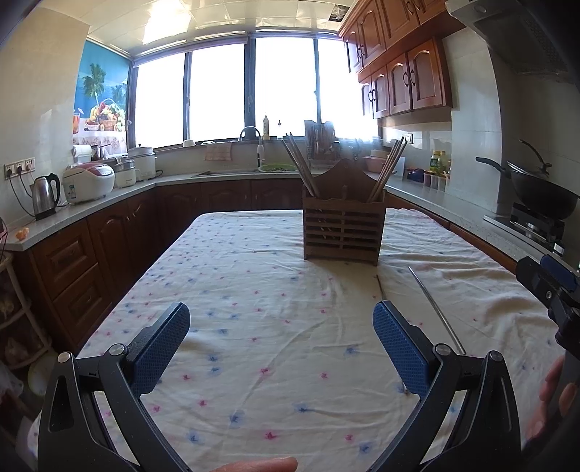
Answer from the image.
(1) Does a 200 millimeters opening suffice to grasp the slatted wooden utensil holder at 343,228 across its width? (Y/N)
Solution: Y
